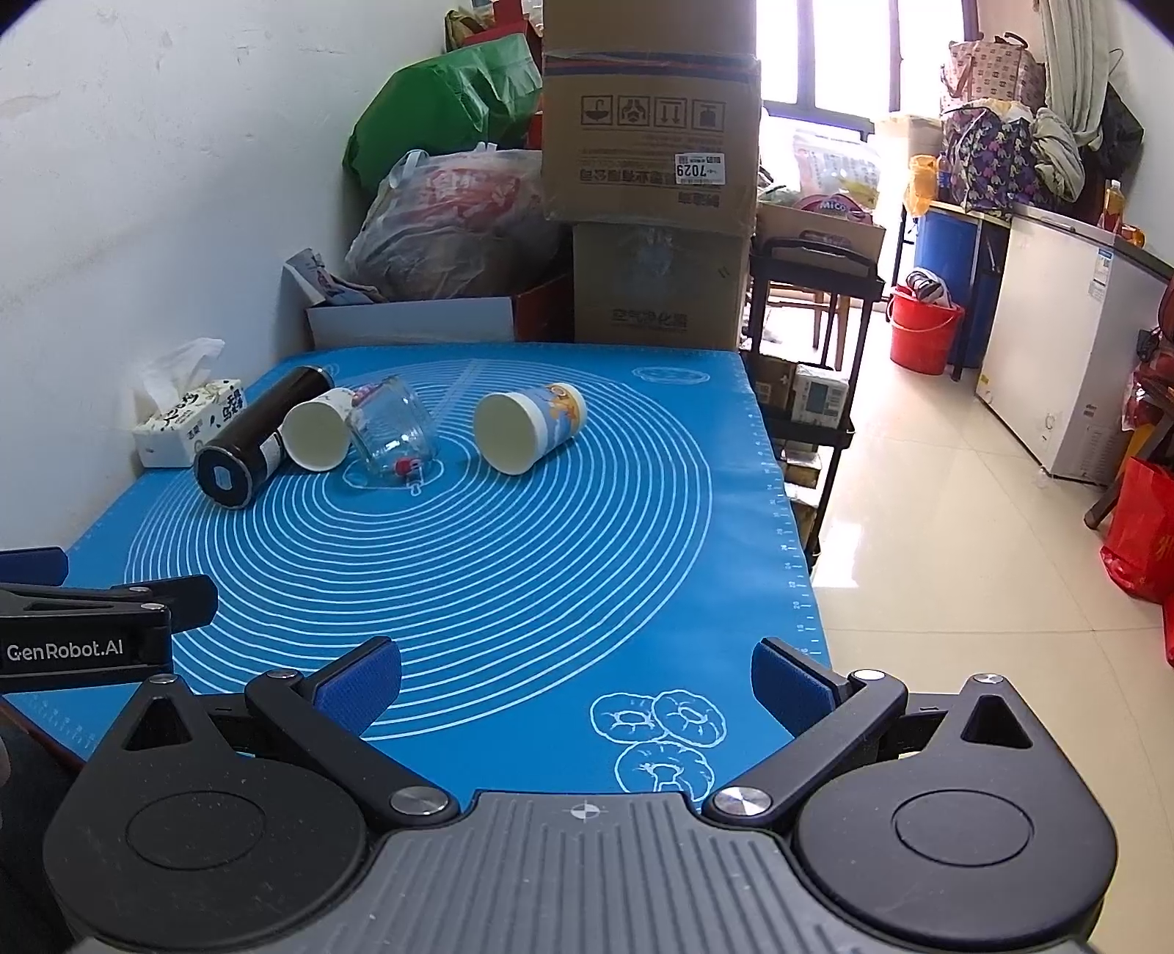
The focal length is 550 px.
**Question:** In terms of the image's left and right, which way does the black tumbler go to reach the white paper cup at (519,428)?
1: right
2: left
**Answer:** 1

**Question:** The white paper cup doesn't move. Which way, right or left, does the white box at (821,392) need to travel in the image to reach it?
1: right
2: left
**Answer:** 2

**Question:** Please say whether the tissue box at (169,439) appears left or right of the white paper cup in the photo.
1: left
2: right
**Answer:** 1

